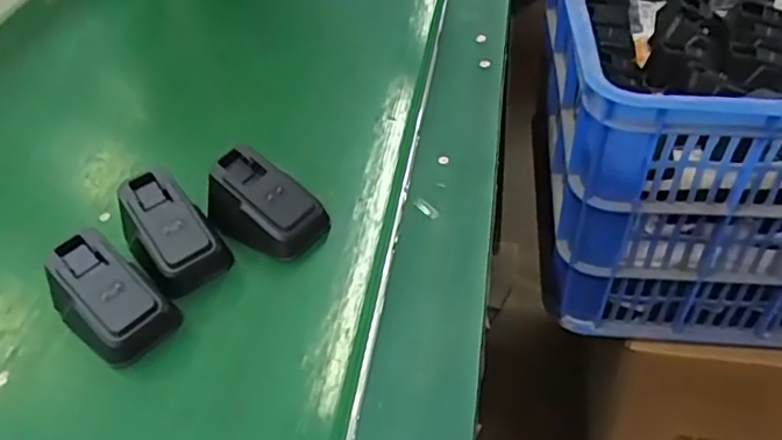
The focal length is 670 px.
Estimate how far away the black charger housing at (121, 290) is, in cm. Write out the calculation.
Edge pixels: (54, 248), (153, 347)
True span ≈ 7.1 cm
Apparent span = √((153 − 54)² + (347 − 248)²) = 140 px
Depth = focal length × true span ÷ apparent span = 670 × 7.1 ÷ 140 = 34.0 cm
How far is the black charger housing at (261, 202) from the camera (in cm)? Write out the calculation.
Edge pixels: (210, 170), (314, 245)
True span ≈ 7.3 cm
Apparent span = √((314 − 210)² + (245 − 170)²) = 128 px
Depth = focal length × true span ÷ apparent span = 670 × 7.3 ÷ 128 = 38.2 cm
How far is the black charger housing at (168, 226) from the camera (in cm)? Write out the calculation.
Edge pixels: (126, 181), (205, 282)
True span ≈ 7.2 cm
Apparent span = √((205 − 126)² + (282 − 181)²) = 128 px
Depth = focal length × true span ÷ apparent span = 670 × 7.2 ÷ 128 = 37.7 cm
